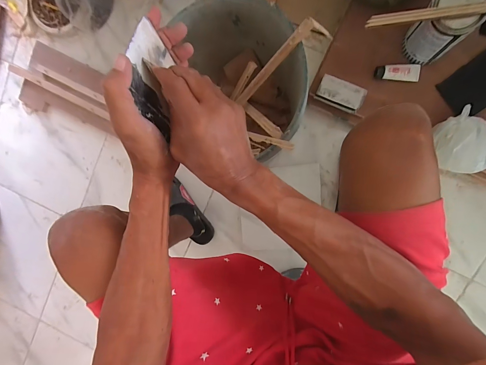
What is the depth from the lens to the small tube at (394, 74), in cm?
62.2
